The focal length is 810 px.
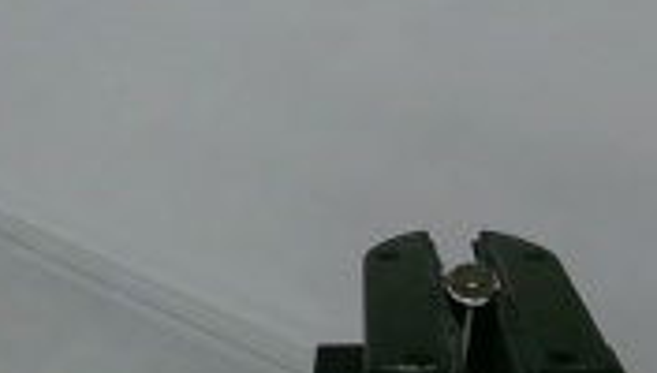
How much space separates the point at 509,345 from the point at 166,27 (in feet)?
0.53

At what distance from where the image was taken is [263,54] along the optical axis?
0.21 m

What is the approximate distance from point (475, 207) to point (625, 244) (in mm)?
34

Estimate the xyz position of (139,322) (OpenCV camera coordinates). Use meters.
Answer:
(-0.037, 0.027, 0.162)

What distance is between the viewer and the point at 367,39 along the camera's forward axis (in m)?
0.22

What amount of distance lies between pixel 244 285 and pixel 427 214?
0.141ft

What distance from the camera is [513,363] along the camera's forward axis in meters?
0.08

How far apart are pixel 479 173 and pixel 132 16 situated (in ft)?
0.34

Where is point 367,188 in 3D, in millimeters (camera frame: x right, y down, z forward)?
(9, 1, 184)

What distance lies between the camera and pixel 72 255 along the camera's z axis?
0.567 feet

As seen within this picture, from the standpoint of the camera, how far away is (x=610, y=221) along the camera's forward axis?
0.582 ft

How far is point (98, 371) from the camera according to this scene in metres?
0.15

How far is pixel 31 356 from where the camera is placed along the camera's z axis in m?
0.16

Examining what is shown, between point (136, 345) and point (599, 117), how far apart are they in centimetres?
12.1

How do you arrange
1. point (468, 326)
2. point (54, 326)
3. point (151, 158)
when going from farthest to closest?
1. point (151, 158)
2. point (54, 326)
3. point (468, 326)

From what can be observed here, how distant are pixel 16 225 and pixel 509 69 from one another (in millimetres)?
124

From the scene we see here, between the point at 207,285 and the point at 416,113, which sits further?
the point at 416,113

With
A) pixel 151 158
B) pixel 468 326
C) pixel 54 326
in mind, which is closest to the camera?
pixel 468 326

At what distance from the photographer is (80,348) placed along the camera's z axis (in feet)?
0.52

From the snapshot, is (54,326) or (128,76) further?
(128,76)

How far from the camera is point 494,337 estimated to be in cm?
8.6

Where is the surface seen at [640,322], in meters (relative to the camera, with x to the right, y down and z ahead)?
(0.064, 0.028, 0.161)
